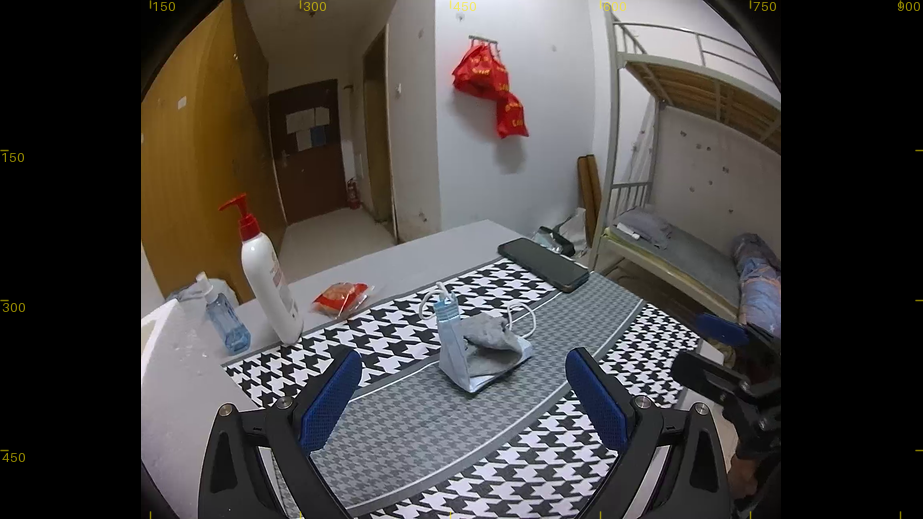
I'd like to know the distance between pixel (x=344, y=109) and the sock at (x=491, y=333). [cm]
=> 383.0cm
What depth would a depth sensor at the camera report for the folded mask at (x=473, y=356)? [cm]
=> 23.9cm
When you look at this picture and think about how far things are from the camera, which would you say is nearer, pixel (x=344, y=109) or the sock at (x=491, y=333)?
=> the sock at (x=491, y=333)
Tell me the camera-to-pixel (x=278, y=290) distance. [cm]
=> 23.9cm
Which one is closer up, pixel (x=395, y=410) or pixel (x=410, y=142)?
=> pixel (x=395, y=410)
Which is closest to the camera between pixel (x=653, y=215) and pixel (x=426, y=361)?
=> pixel (x=426, y=361)
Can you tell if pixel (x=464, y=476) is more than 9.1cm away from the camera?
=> yes
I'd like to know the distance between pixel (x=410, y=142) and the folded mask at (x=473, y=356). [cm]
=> 154.5cm
